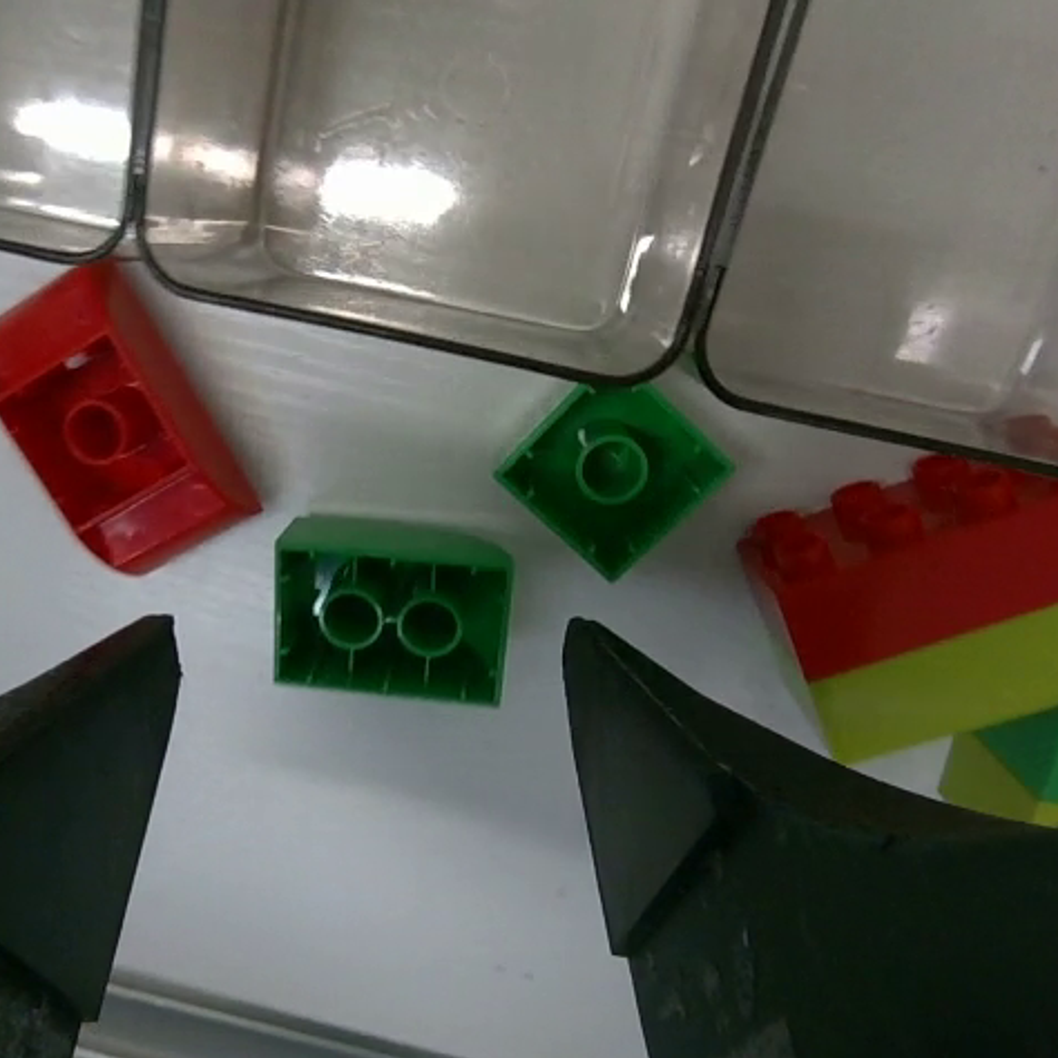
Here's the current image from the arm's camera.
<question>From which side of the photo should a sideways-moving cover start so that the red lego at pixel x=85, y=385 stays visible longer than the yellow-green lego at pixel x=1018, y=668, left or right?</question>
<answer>right</answer>
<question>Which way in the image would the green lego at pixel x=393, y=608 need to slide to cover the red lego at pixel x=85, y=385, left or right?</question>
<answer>left</answer>
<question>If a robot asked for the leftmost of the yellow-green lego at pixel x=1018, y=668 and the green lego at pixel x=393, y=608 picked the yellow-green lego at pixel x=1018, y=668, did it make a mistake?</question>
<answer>yes</answer>
